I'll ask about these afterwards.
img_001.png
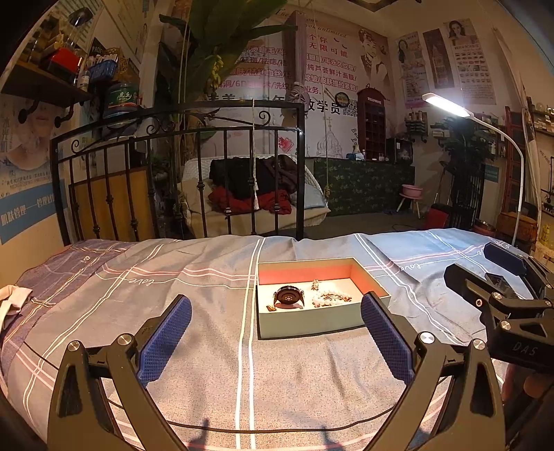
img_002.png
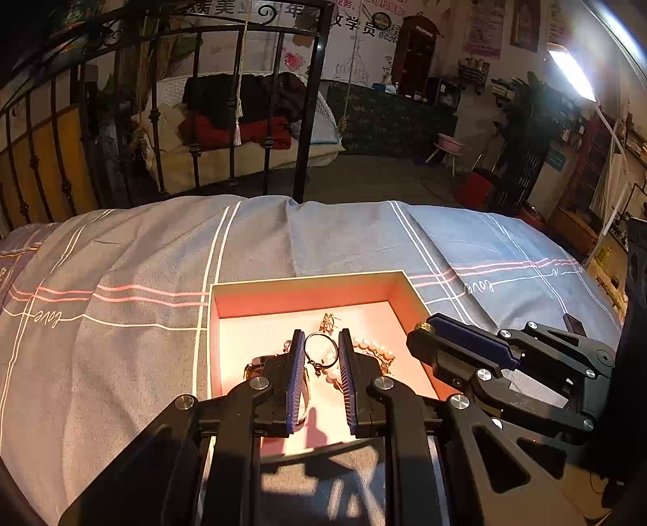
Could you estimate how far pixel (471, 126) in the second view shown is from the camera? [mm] I'd estimate 2285mm.
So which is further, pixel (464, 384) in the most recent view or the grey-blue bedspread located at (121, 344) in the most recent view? The grey-blue bedspread located at (121, 344) in the most recent view is farther.
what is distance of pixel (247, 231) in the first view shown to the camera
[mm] About 1428mm from the camera.
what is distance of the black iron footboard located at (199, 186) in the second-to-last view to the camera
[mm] It's roughly 839mm from the lens.
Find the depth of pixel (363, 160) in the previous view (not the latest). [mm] About 2601mm from the camera.
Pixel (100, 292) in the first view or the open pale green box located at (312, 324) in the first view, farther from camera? The farther one is pixel (100, 292) in the first view.
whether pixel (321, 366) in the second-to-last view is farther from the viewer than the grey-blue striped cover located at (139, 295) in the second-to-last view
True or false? false
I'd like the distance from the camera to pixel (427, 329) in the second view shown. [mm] Somewhere near 128mm.
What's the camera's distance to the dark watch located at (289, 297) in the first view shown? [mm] It's about 337mm away.
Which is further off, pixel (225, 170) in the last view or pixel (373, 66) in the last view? Pixel (373, 66) in the last view is further.
